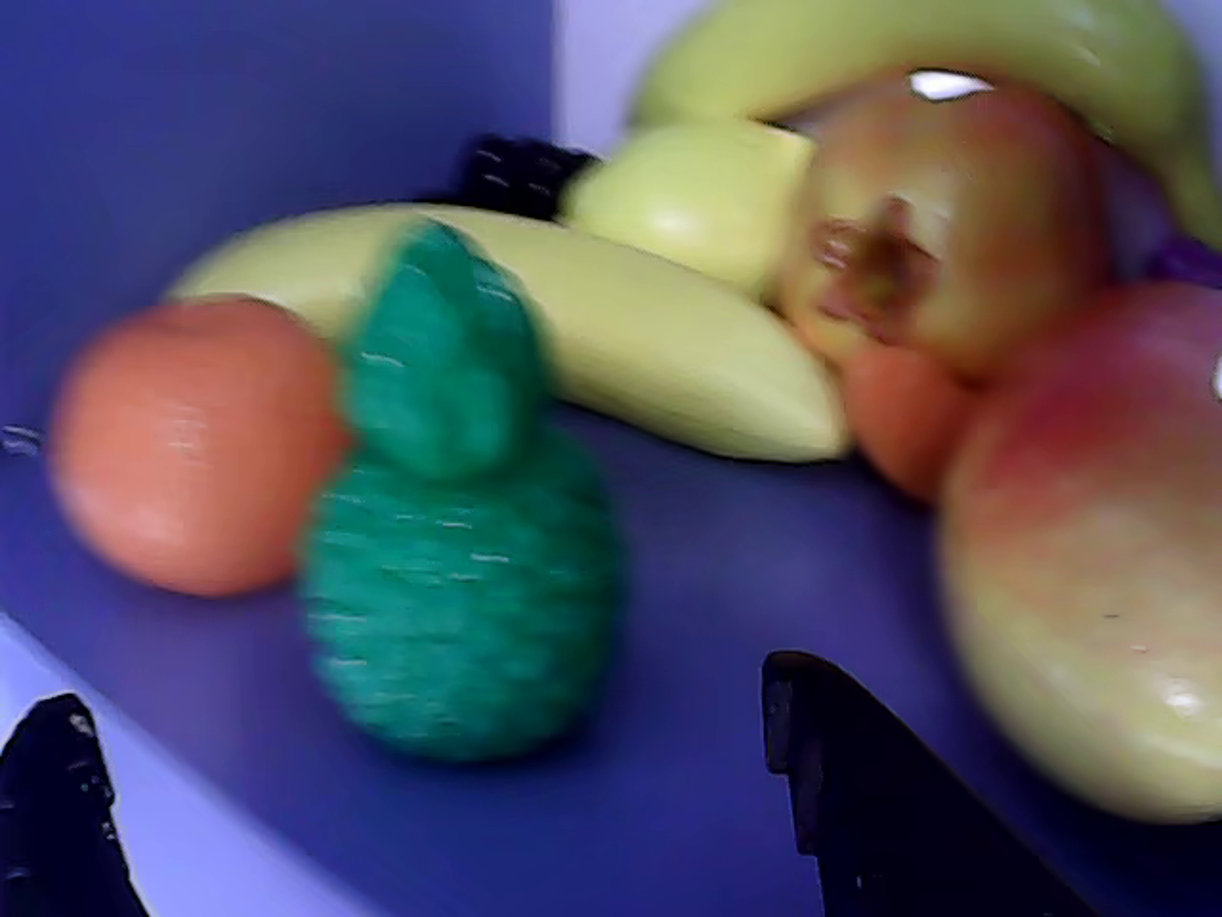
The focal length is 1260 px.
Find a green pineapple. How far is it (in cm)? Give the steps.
Position in the image: (464, 572)
Edges: (425, 754), (526, 309)
Size in pixels = √((526 − 425)² + (754 − 309)²) = 456 px
Actual size ≈ 5.8 cm
Depth = focal length × actual size / size in pixels = 1260 × 5.8 / 456 = 16.0 cm
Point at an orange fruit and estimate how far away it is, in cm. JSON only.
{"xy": [197, 438], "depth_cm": 19.5}
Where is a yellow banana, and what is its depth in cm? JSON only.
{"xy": [659, 348], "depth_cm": 24.6}
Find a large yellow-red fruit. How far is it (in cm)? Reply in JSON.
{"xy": [1083, 486], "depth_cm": 14.7}
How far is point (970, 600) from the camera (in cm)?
15.5
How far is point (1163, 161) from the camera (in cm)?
26.0
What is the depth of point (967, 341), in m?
0.224
